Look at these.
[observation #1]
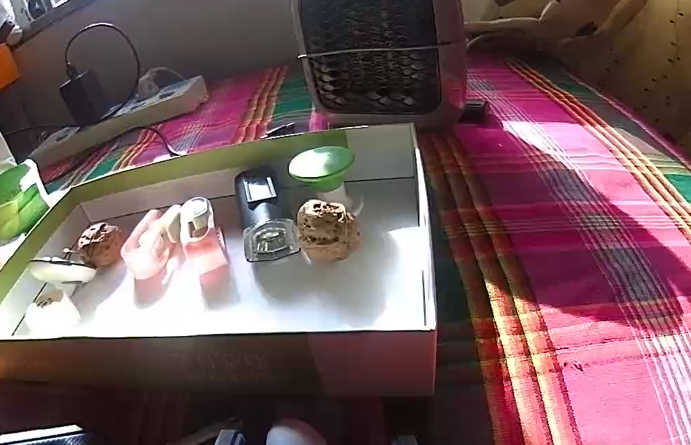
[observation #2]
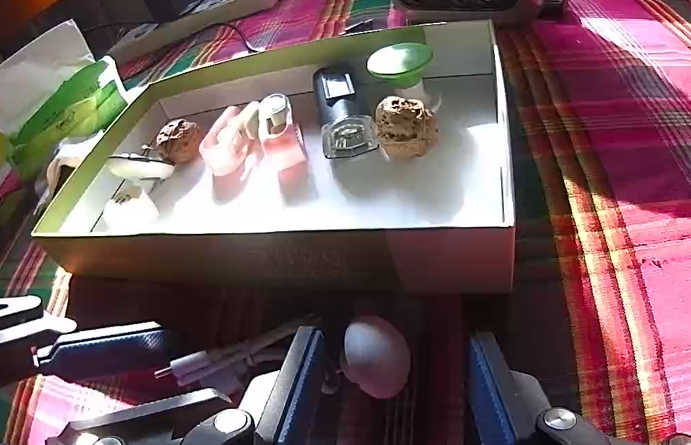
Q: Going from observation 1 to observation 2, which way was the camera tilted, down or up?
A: down
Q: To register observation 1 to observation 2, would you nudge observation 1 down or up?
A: up
